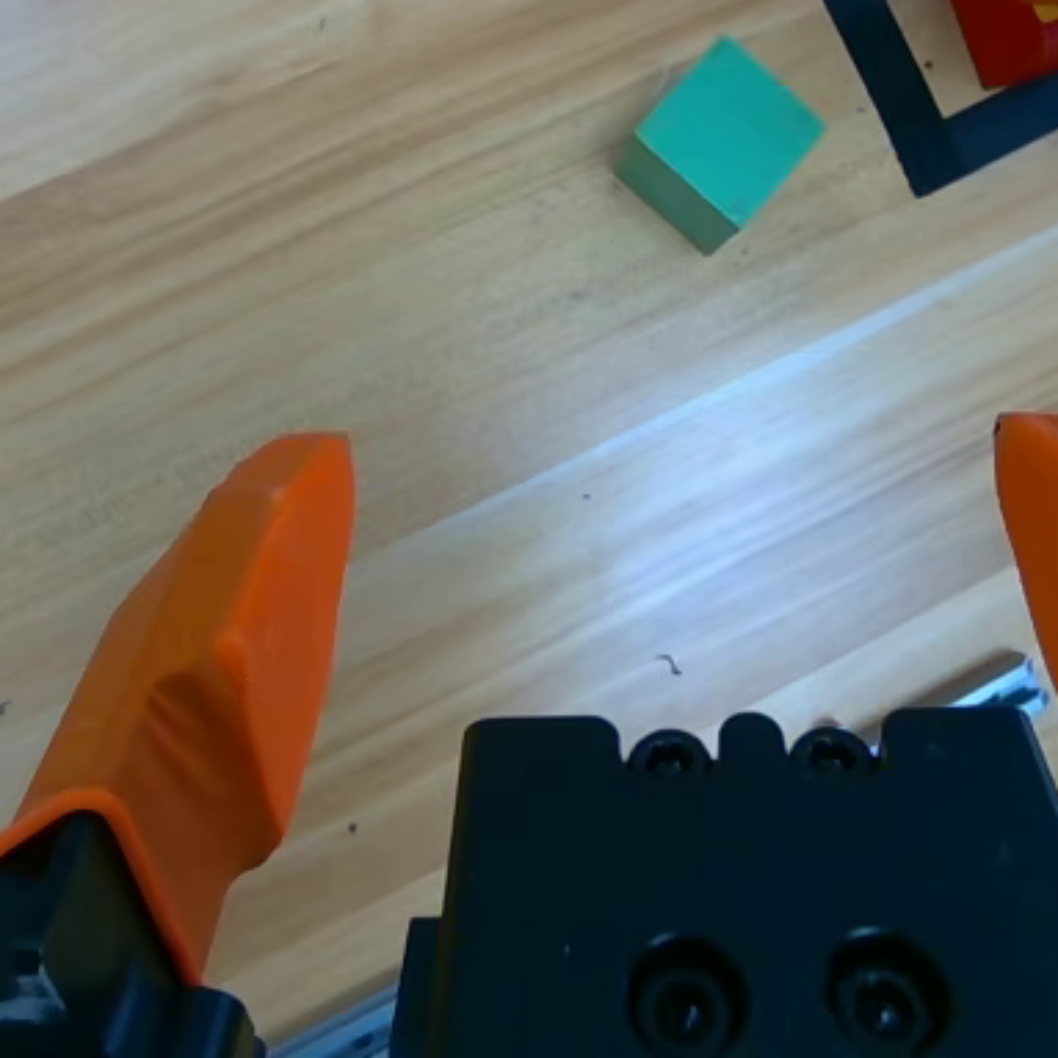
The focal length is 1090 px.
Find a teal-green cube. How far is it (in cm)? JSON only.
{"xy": [727, 133], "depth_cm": 30.0}
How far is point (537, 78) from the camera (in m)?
0.335
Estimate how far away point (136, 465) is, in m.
0.313
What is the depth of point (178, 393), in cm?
31.6
